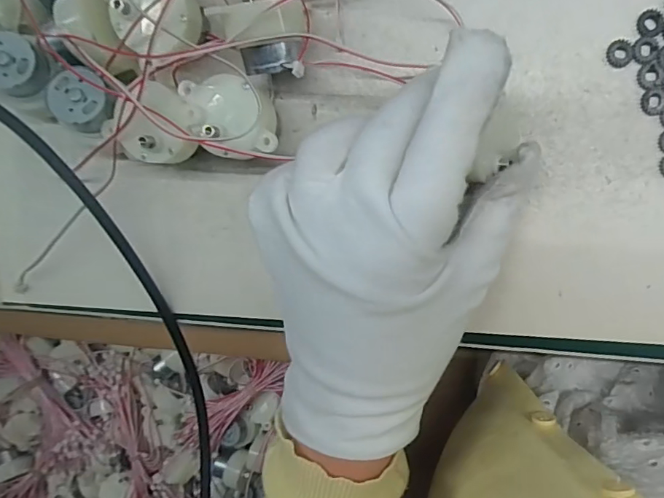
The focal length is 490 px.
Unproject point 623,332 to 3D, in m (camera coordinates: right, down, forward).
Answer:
(0.130, 0.037, 0.195)

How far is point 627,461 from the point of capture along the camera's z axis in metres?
0.191

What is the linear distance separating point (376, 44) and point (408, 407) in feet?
0.504

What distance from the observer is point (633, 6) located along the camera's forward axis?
18.3 centimetres

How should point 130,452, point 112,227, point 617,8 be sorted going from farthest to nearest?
1. point 130,452
2. point 112,227
3. point 617,8

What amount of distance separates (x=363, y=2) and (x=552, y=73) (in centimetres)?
8.7

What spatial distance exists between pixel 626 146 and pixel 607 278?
57mm

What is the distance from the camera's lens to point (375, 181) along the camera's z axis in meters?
0.163

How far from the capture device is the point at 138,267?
24.5 cm

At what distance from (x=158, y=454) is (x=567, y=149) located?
16.80 inches

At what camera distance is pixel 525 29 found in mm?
195

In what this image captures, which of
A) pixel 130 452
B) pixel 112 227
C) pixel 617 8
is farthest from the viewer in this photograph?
pixel 130 452

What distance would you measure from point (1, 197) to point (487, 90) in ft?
0.796

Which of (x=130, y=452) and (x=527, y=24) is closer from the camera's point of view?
(x=527, y=24)

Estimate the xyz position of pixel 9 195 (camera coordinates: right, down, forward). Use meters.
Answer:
(-0.154, -0.025, 0.276)

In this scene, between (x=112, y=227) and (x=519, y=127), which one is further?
(x=112, y=227)

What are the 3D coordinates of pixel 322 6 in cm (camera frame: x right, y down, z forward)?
(-0.1, -10.4, 22.0)

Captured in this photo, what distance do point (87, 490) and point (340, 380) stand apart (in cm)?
40.6

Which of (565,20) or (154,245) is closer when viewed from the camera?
(565,20)

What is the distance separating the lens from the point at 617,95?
188 millimetres

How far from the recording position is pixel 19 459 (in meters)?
0.514

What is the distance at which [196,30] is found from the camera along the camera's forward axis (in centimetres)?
21.8

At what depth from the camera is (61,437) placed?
0.478m
